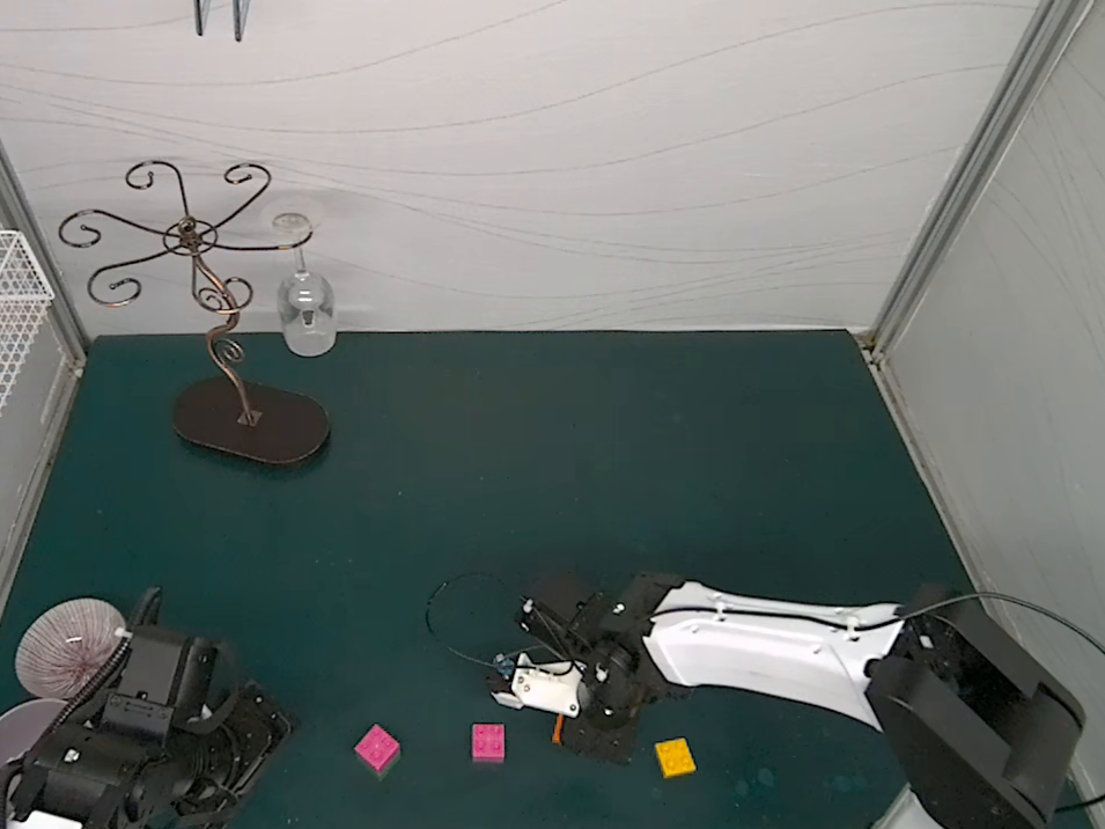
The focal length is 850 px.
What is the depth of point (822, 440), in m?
1.138
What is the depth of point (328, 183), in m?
1.104
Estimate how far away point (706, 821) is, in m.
0.826
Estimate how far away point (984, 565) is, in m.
1.068
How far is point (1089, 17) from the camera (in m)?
0.884
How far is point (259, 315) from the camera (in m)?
0.976
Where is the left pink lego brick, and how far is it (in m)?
(378, 749), 0.825 m
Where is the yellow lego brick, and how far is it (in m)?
(675, 755), 0.856 m
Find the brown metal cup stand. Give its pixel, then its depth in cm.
(231, 417), 111.6 cm
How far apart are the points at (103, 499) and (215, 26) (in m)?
0.598
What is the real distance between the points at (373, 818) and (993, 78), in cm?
106.3
